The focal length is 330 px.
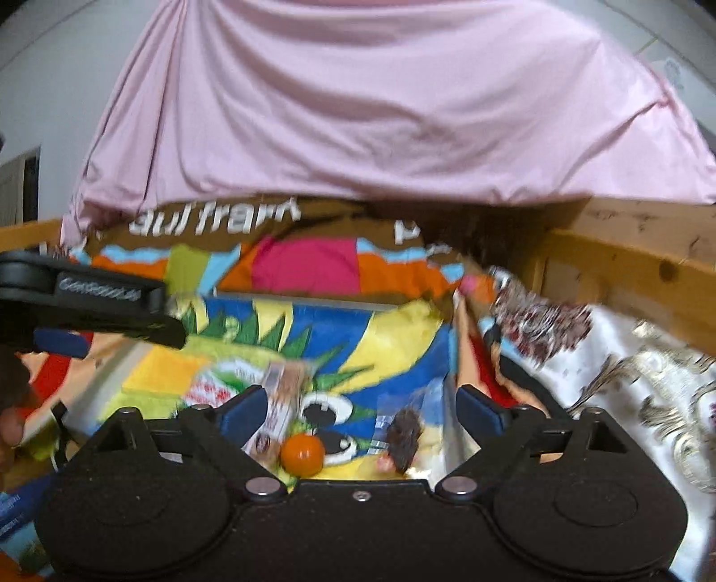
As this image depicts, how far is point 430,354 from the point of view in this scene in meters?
0.34

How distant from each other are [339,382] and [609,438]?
0.28m

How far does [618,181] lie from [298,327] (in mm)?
539

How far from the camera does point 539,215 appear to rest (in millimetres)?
539

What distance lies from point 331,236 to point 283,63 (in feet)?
1.43

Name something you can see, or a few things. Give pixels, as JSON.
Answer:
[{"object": "clear wrapper", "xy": [402, 437]}]

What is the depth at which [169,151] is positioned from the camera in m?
0.67

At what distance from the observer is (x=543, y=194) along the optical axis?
0.45 m

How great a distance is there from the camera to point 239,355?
35.4 centimetres

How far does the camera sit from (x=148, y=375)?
1.023 feet

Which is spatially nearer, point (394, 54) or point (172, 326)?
point (172, 326)

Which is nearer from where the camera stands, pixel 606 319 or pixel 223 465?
pixel 223 465

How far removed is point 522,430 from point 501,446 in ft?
0.04

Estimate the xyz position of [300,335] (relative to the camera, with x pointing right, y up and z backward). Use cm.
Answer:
(-7.1, -3.1, -38.4)

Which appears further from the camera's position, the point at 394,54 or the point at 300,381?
the point at 394,54

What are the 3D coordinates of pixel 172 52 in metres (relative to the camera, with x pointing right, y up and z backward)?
(-0.563, 0.762, -0.649)

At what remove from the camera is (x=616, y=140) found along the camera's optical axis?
1.276 feet

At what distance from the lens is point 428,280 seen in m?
0.45
